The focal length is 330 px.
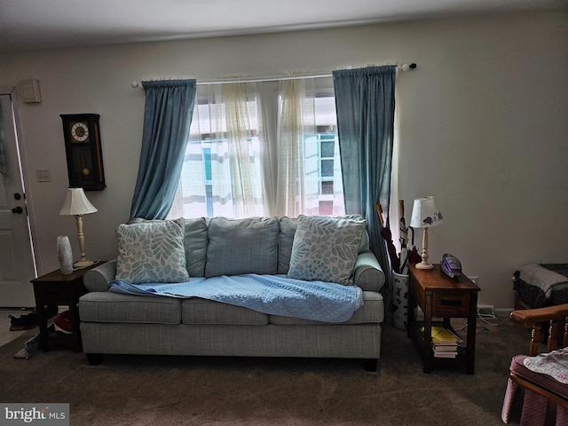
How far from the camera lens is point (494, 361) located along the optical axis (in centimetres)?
208

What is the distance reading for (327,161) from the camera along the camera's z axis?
2.77m

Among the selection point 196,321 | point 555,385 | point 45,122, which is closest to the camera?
point 555,385

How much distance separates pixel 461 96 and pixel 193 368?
2.79m

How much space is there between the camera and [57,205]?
10.0ft

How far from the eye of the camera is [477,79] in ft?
8.41

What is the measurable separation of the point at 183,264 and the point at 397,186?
1.79 meters

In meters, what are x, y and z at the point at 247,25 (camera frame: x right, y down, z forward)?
(-0.29, -1.45, 2.56)

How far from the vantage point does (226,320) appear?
2047 mm

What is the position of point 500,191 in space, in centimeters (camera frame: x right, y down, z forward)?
(173, -17, 263)

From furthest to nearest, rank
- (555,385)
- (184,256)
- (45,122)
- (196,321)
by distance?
(45,122) > (184,256) > (196,321) > (555,385)

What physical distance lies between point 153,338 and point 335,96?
7.13 ft

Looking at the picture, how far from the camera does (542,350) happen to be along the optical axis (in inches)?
85.6

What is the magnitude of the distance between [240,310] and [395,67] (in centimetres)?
210

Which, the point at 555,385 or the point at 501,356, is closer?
the point at 555,385

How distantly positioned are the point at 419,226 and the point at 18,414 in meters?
2.52

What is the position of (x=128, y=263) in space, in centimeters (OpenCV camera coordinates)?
(-111, 36, 235)

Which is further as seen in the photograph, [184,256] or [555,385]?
[184,256]

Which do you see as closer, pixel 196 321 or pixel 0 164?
pixel 196 321

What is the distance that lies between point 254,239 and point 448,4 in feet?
7.14

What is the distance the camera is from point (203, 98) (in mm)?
2812

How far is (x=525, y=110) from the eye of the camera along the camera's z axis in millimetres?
2541

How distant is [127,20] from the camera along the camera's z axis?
241cm
